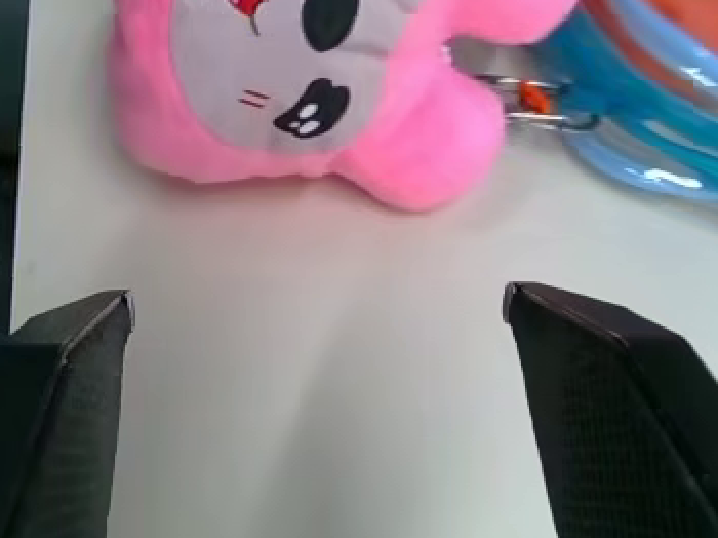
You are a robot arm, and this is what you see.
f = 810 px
<question>Between the point at column 595, row 397 and the pink plush toy at column 331, row 7, which is further from where the shot was taken?</question>
<answer>the pink plush toy at column 331, row 7</answer>
<question>If I'm looking through this camera, how far away is the point at column 105, row 500?</question>
<answer>0.086m</answer>
<question>Is the point at column 595, row 95 less than 0.09m from the camera? Write 1 for yes and 0 for no.</question>
<answer>0</answer>
<question>Guess how far the point at column 284, row 249 is from the lens.</question>
<answer>0.187m</answer>
<question>Distance of the point at column 115, row 216 from the lens?</question>
<answer>0.186m</answer>
<question>Can you tell me whether the point at column 265, row 95 or the point at column 288, row 378 is closer to the camera?</question>
<answer>the point at column 265, row 95</answer>
<question>What distance separates the point at column 595, row 95 from the pink plush toy at column 331, row 7?</question>
<answer>0.086m</answer>
<question>How far would I have to move to get from the point at column 284, row 249 to the point at column 595, row 397 in a straight line?</question>
<answer>0.116m</answer>
